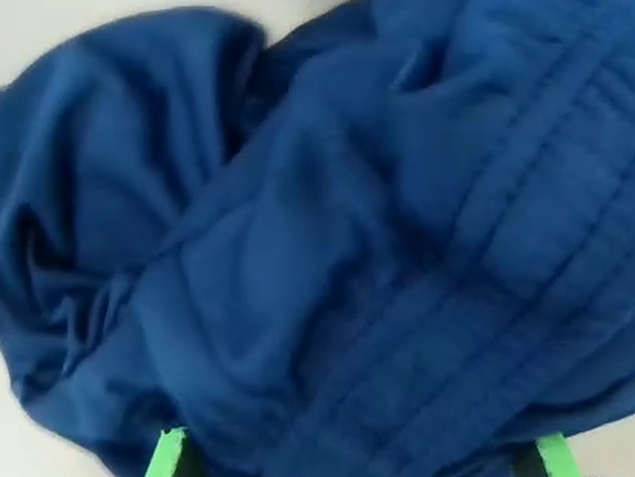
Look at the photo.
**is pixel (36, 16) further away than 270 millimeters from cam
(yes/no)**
No

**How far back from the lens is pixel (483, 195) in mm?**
Around 94 millimeters

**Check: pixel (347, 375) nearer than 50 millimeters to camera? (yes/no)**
No

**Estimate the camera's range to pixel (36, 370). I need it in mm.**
Around 162 millimeters

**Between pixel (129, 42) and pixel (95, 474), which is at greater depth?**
Pixel (95, 474)

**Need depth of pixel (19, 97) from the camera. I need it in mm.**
Around 149 millimeters

